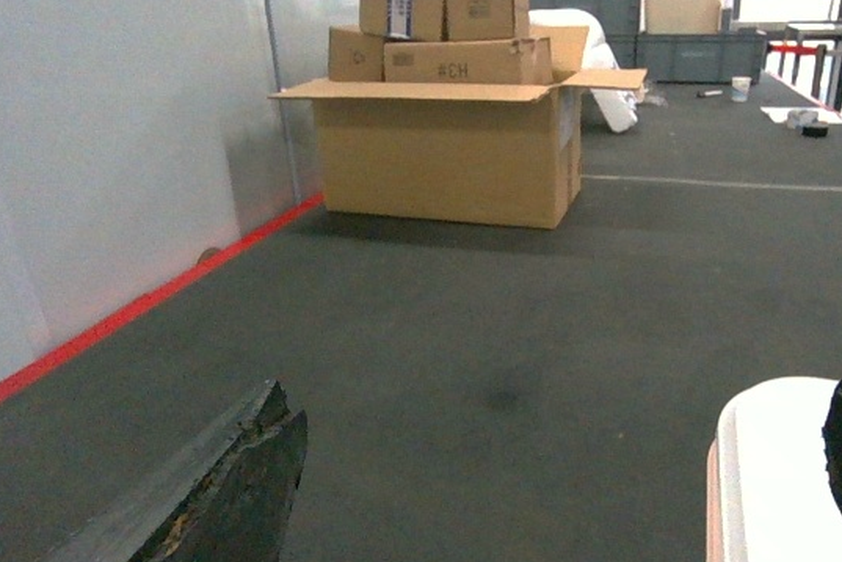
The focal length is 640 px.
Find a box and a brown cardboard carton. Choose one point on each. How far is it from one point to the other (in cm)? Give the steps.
Box: at (400, 7), depth ~ 108.4 cm
Brown cardboard carton: at (355, 52), depth ~ 114.2 cm
Gap across the image ~ 10.8 cm
Depth gap = 114.2 - 108.4 = 5.8 cm
Total distance = sqrt(gap across the image**2 + depth gap**2) = sqrt(10.8**2 + 5.8**2) = 12.3 cm
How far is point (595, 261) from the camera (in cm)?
99.8
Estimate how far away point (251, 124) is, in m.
1.149
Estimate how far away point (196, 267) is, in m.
1.028
